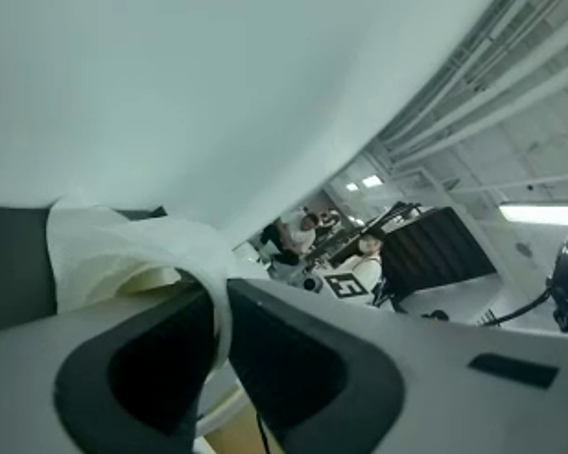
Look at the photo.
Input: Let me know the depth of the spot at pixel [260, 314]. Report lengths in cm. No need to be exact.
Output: 9 centimetres
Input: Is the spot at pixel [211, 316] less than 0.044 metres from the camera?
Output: no
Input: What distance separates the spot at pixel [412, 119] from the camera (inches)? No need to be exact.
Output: 106 inches
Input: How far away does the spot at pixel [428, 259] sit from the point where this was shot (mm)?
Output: 4348 millimetres
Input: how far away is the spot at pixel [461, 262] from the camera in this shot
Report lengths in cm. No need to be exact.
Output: 397 centimetres
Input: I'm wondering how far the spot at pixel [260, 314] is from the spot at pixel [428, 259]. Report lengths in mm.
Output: 4826 millimetres
